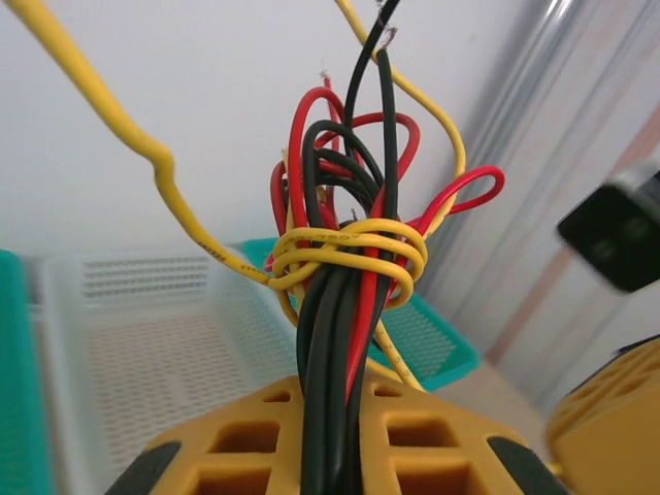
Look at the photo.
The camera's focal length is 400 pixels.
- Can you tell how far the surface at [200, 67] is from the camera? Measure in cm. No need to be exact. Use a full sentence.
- The surface at [200, 67] appears at a camera distance of 54 cm.
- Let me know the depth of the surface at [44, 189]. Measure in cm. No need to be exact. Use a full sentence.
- Seen from the camera, the surface at [44, 189] lies at a depth of 53 cm.
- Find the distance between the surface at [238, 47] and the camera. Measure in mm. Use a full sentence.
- Measured from the camera, the surface at [238, 47] is 552 mm away.
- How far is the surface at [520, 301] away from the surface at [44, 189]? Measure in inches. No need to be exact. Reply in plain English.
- Straight-line distance, the surface at [520, 301] to the surface at [44, 189]: 33 in.
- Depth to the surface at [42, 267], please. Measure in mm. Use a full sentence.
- The camera sees the surface at [42, 267] at a depth of 461 mm.
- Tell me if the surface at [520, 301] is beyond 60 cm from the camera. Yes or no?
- Yes
